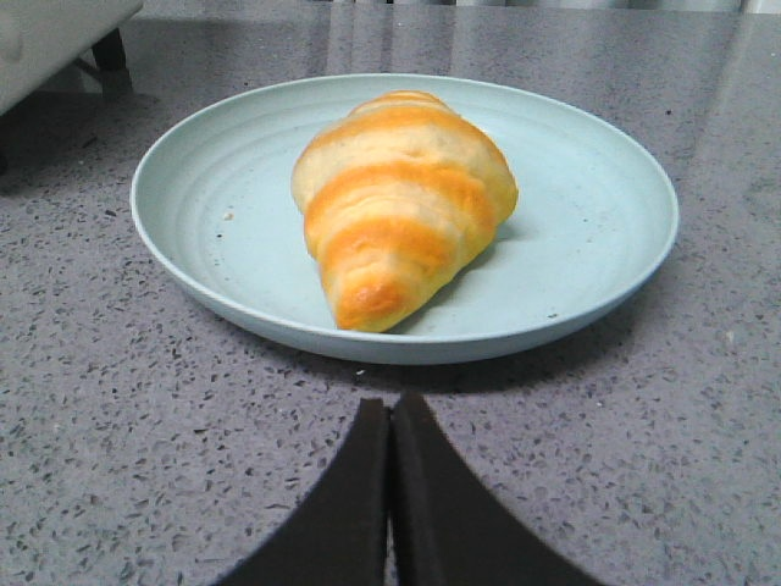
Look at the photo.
Q: For this image, determine the depth of the pale green plate. Round it.
A: 24 cm.
Q: For this image, determine the depth of the bread. Round it.
A: 19 cm.
Q: gripper aperture needed for the bread? Round it.
A: 8 cm.
